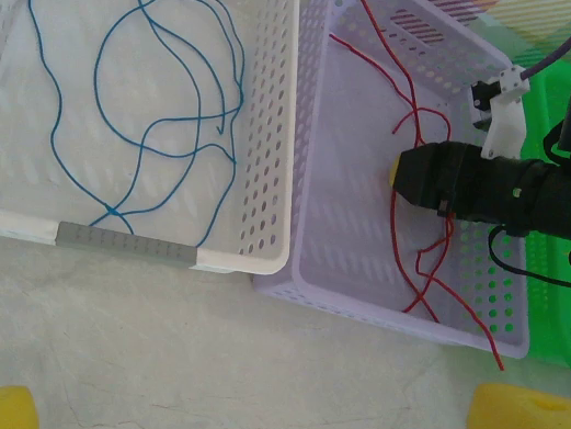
1. Should the hand be moved left or right to match up with the white basket at column 265, row 145?
A: left B: right
B: right
2. Still short of the white basket at column 265, row 145 after the jaws advance 7 in straight ahead?
A: No B: Yes
B: Yes
